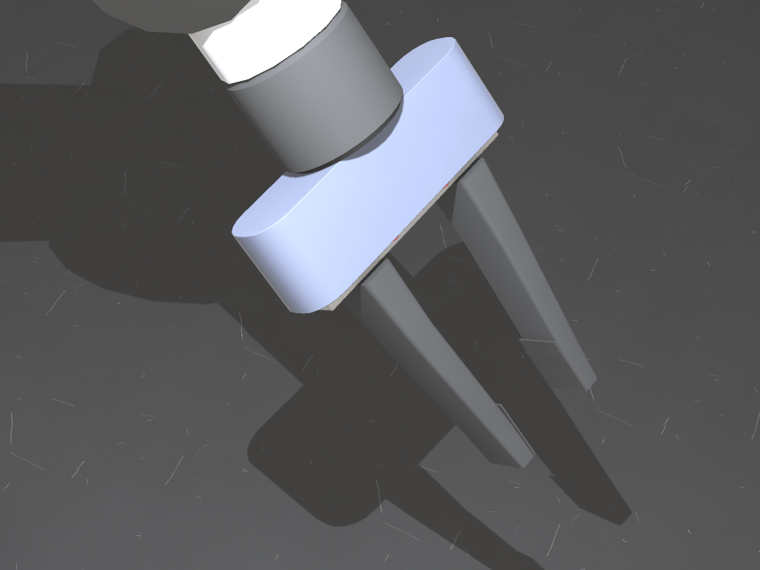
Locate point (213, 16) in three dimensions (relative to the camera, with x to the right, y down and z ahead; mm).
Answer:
(-62, -100, 594)

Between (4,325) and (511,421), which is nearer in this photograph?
(511,421)

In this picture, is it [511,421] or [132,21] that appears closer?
[132,21]

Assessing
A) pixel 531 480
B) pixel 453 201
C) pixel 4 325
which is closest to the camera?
pixel 453 201

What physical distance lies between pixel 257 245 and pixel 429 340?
8.8 centimetres

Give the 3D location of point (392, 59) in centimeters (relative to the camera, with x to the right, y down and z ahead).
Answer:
(1.0, -16.8, 118.1)

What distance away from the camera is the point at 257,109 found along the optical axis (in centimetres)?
62.0

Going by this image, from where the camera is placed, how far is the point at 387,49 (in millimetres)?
1189

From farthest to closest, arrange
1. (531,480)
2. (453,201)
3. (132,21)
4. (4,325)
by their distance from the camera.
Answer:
(4,325) → (531,480) → (453,201) → (132,21)

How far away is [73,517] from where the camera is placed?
2.897ft

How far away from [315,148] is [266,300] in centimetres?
39.1

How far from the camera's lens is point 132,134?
3.640ft

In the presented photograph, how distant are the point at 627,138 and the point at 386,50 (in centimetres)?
19.4

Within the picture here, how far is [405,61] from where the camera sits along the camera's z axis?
679 millimetres

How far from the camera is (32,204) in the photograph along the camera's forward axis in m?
1.056

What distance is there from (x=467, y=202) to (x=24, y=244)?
0.445 metres

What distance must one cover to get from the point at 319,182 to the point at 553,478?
354 mm

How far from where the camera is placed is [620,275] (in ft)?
3.390

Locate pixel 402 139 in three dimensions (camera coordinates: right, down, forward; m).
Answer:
(0.009, -0.059, 0.644)

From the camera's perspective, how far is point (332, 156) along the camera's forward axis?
62.2 cm

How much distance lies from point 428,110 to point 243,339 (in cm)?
36.1

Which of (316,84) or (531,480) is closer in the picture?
(316,84)

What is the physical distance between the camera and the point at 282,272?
62.3cm
